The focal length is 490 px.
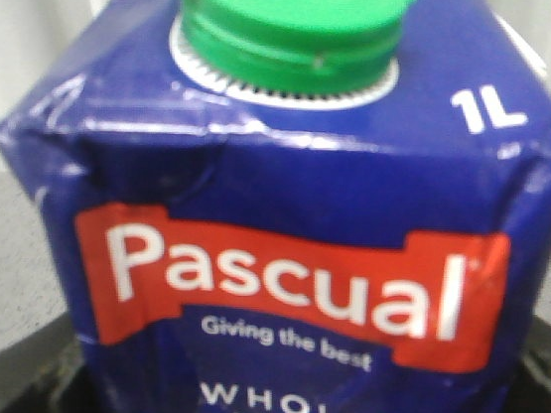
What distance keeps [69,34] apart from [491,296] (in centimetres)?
50.2

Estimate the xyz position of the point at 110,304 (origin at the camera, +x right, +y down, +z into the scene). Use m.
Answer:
(-0.022, 0.013, 0.069)

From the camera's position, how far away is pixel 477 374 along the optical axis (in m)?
0.07

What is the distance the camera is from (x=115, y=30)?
67 mm

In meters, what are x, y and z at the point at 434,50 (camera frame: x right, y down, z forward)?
(0.022, -0.021, 0.065)

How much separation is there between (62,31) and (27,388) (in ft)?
1.57

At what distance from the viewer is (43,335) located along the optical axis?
0.08 metres

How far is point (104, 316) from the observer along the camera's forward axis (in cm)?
6.9

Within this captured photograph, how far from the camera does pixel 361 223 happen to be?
58 mm

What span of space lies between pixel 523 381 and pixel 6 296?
0.34 meters

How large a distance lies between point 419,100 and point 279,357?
42 millimetres

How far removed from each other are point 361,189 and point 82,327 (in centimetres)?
4.4

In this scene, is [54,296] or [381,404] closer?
[381,404]

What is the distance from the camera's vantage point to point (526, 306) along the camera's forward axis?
62 millimetres

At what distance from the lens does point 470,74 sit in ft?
0.20

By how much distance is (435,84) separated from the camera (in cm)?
6.0

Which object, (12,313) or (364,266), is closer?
(364,266)

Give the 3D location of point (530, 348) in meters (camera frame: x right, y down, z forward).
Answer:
(0.038, 0.021, 0.073)

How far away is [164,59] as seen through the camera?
0.06m
